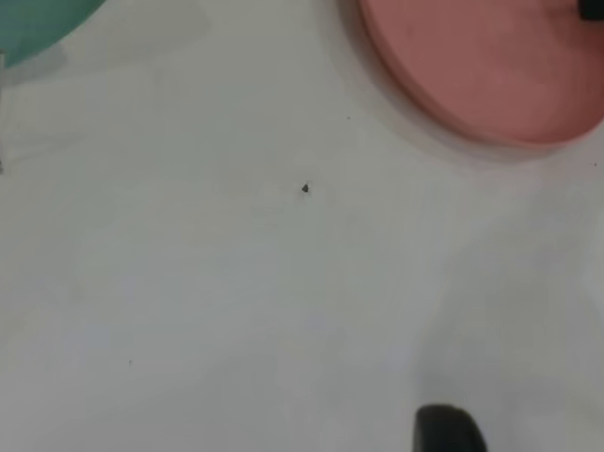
The distance between the camera and the surface at <510, 262> comes out to 21 inches.
In this image, the depth of the surface at <537, 93> is roughly 23 inches.
The range from the camera to the surface at <595, 238> is 23 inches.
The distance separating the surface at <229, 39> and the surface at <595, 238> is roughly 10 inches.
